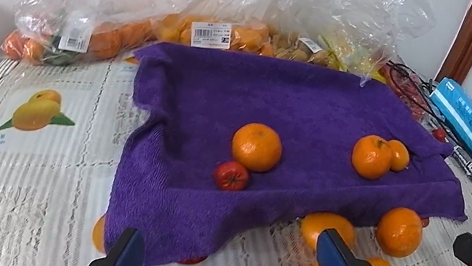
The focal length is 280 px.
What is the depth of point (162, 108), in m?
0.208
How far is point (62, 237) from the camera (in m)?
0.161
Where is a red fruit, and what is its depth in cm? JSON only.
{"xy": [231, 176], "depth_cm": 20.1}
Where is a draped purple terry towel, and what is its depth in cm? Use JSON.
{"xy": [199, 94], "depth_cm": 29.5}
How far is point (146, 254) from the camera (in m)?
0.162
